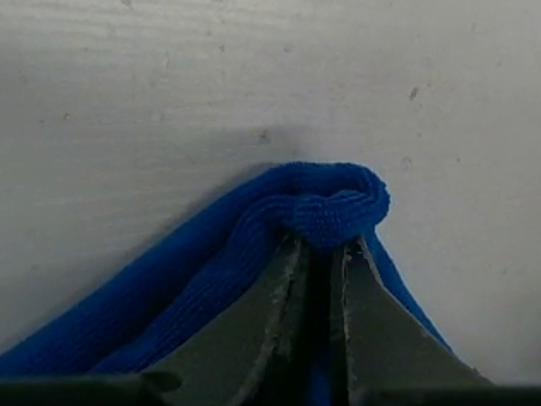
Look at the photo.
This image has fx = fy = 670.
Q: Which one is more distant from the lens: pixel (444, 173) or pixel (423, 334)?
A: Pixel (444, 173)
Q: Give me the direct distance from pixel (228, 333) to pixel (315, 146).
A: 8.2cm
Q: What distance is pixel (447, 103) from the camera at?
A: 18.1cm
